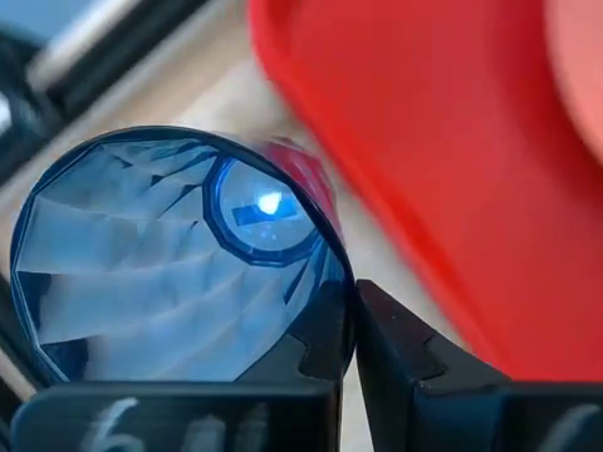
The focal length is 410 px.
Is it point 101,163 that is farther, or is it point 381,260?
point 381,260

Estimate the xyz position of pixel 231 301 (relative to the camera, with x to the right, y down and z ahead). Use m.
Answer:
(-0.024, 0.026, 0.141)

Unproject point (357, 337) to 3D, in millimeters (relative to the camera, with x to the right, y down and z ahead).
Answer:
(13, 25, 91)

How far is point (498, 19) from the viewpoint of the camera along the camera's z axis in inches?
8.88

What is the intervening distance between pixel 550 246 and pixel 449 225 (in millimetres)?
62

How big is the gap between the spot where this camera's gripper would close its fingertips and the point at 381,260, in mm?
149

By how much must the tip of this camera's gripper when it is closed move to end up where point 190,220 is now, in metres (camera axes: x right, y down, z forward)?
(-0.053, -0.022, 0.036)

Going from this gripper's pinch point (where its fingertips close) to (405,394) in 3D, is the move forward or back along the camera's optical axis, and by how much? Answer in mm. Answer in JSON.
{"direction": "back", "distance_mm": 47}

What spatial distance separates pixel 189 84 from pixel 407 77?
0.13 metres

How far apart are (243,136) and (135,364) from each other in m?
0.16

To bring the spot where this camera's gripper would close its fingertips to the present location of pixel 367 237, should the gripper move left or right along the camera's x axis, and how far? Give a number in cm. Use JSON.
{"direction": "right", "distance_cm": 2.8}

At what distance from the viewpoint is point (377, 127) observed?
24.1 centimetres

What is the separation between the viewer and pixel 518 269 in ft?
0.80

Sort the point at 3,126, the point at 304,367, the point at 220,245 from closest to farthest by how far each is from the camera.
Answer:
the point at 304,367
the point at 220,245
the point at 3,126

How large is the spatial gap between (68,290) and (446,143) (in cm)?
20.5

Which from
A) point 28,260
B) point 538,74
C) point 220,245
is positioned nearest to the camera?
point 28,260

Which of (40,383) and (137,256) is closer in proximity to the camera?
(137,256)

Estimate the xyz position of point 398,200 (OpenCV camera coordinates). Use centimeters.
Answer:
(5.9, -1.5, 24.3)

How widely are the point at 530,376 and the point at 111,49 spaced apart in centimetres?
32.5

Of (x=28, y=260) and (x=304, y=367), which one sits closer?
(x=304, y=367)

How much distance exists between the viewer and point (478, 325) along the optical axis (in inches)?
9.32

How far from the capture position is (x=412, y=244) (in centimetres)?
23.2

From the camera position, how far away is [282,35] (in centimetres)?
23.2

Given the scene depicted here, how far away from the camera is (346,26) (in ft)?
0.78

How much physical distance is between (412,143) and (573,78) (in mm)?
85

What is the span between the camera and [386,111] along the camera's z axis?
24.0 centimetres

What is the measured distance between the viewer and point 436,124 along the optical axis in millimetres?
237
